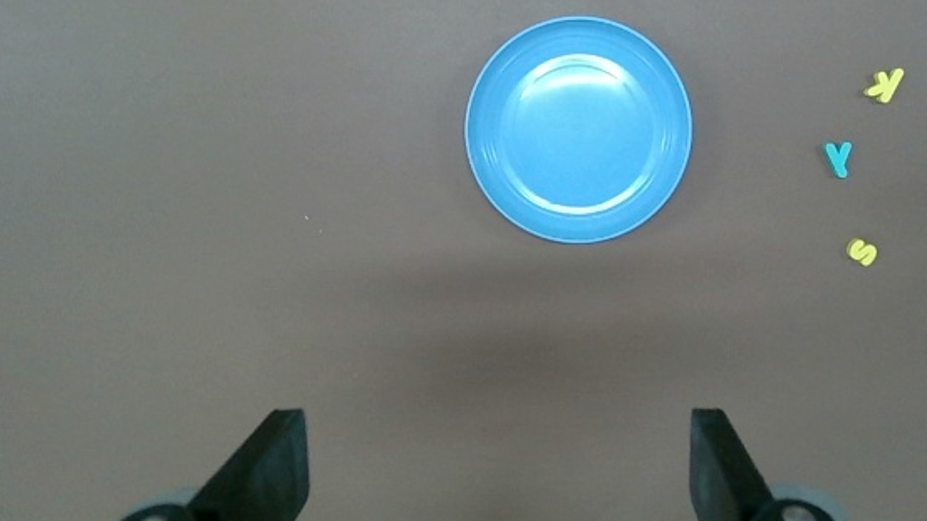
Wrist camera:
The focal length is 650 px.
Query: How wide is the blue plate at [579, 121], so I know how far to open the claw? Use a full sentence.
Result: From the image, the width of the blue plate at [579, 121] is estimated at 20 cm.
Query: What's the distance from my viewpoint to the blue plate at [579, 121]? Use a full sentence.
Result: The z-distance from the camera to the blue plate at [579, 121] is 58 cm.
